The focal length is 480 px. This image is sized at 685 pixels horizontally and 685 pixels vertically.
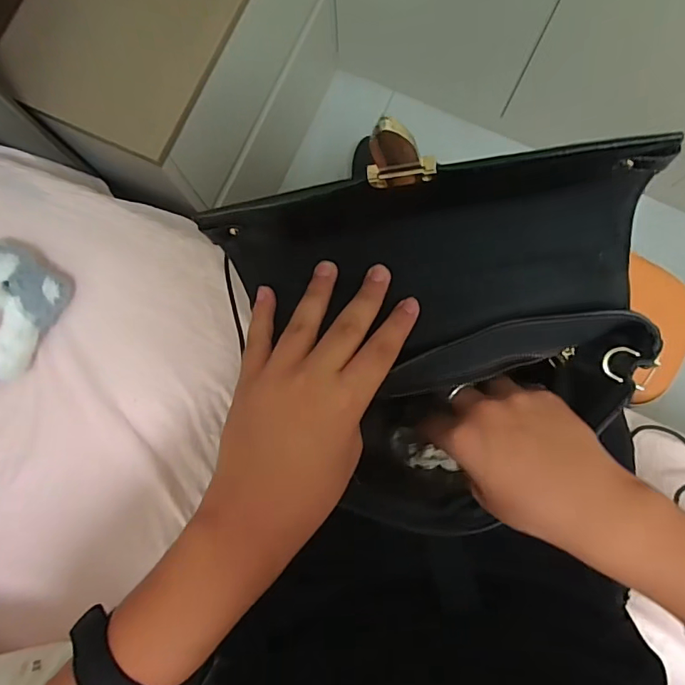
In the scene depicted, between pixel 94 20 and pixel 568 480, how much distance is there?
2.642ft

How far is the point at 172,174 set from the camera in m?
0.673

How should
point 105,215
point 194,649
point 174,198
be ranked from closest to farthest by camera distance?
point 194,649 → point 105,215 → point 174,198

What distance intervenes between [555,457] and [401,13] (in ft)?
3.336

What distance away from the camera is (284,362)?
26.7cm

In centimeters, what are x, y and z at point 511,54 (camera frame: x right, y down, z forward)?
(33.6, -56.8, 95.9)

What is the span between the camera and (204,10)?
689mm

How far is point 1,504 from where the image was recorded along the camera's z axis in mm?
505

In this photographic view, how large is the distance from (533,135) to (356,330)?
37.24 inches

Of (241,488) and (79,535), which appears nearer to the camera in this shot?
(241,488)

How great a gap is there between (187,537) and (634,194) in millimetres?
300

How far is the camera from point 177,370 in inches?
21.02

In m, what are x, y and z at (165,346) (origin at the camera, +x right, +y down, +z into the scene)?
(-0.192, 0.006, 0.533)

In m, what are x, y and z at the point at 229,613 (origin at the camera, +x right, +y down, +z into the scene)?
(-0.059, 0.143, 0.251)

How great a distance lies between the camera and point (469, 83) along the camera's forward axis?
3.410 ft

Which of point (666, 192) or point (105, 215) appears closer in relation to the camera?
point (105, 215)

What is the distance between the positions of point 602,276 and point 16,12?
0.801m

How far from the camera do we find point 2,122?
0.602 m

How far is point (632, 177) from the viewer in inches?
9.84

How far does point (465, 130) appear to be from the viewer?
1.088m

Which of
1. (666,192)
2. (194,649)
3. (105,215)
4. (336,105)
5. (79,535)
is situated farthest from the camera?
(336,105)

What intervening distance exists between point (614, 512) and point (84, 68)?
2.662 feet
